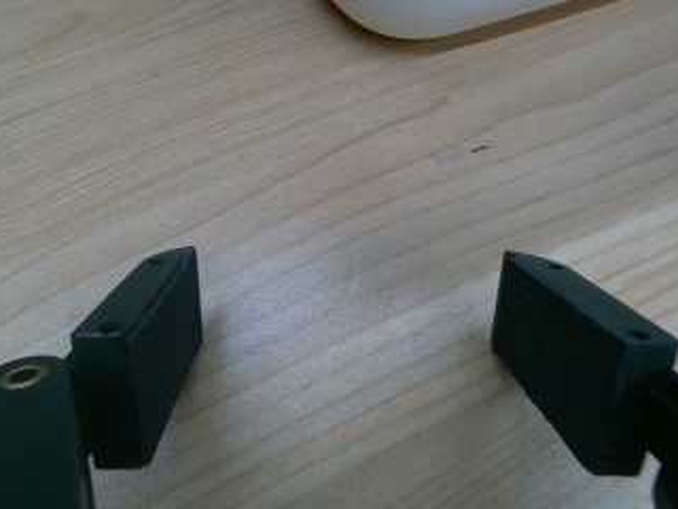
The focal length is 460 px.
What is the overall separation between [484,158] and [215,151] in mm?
78

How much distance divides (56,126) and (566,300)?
0.141m

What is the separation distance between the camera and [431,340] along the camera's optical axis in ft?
0.357

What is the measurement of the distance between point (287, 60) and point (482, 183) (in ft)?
0.247

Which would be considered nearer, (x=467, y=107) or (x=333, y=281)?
(x=333, y=281)

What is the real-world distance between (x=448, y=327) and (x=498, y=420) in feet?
0.074

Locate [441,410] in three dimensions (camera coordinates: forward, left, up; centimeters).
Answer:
(10.1, -2.2, -3.4)

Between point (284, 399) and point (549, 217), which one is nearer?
point (284, 399)

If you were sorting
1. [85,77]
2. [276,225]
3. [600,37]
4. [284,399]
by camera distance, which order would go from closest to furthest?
[284,399] < [276,225] < [85,77] < [600,37]

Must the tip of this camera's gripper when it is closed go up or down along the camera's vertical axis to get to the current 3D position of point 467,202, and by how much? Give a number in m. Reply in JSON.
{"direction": "up", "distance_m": 0.022}

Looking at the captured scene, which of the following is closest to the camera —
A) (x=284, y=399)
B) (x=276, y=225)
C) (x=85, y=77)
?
(x=284, y=399)

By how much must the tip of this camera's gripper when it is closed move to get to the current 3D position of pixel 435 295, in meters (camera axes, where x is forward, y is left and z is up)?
(0.000, -0.023, -0.003)

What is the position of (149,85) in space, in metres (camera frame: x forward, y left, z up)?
(0.142, 0.061, 0.054)

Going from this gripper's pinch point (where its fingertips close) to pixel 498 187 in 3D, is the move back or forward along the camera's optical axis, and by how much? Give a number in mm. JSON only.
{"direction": "forward", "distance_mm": 18}

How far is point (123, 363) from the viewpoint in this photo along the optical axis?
6.2 cm

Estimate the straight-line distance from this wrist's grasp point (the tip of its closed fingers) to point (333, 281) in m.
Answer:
0.002

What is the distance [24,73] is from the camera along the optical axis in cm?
14.1

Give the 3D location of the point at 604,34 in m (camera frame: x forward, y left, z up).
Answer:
(0.169, -0.093, 0.077)

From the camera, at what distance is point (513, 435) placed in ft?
0.327

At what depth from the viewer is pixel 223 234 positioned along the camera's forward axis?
0.388ft

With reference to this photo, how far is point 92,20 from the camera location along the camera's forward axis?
0.156 meters

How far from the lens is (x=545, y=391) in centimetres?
7.8

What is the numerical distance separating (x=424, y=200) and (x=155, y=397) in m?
0.086

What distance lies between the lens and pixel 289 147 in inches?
5.27

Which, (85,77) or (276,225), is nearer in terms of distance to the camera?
(276,225)

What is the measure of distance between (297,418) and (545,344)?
51mm

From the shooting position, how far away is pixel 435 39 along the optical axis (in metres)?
0.162
